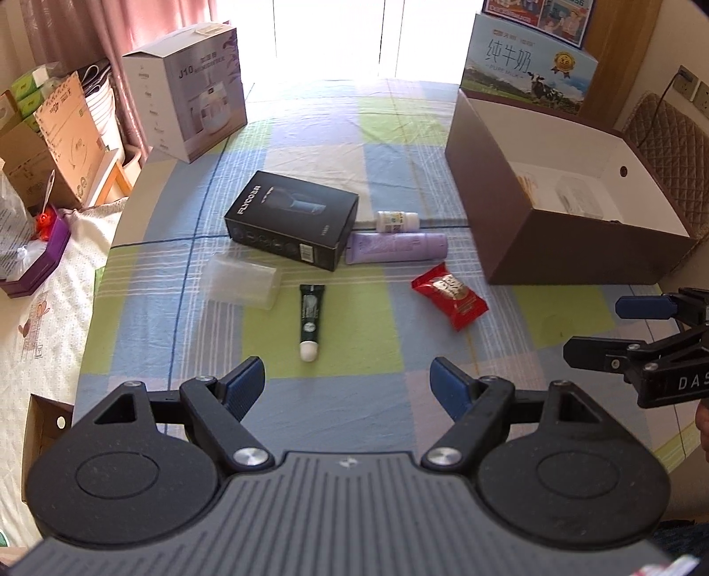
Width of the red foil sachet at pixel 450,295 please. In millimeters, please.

Roughly 35mm

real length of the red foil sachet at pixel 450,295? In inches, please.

Roughly 2.8in

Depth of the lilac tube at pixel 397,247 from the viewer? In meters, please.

Roughly 0.346m

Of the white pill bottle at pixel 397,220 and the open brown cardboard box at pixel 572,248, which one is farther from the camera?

The white pill bottle

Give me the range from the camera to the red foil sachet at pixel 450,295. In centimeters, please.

Roughly 30.3cm

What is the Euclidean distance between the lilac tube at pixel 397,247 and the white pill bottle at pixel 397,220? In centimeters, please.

Roughly 3.6cm

